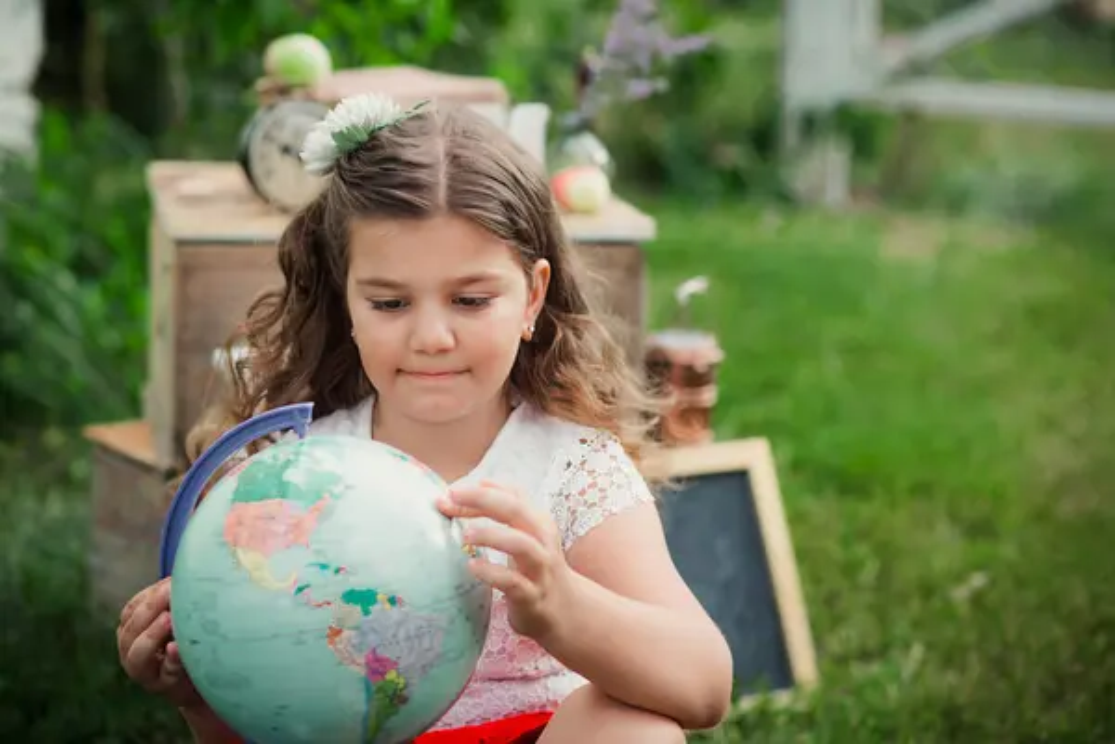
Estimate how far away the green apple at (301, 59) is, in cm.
375.8
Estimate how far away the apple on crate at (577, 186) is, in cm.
371.3
